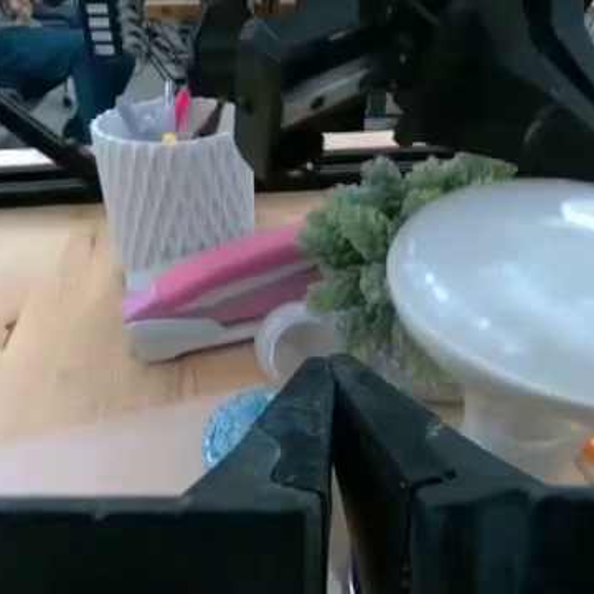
[INFO] white ribbed pen cup pixel: (172, 187)
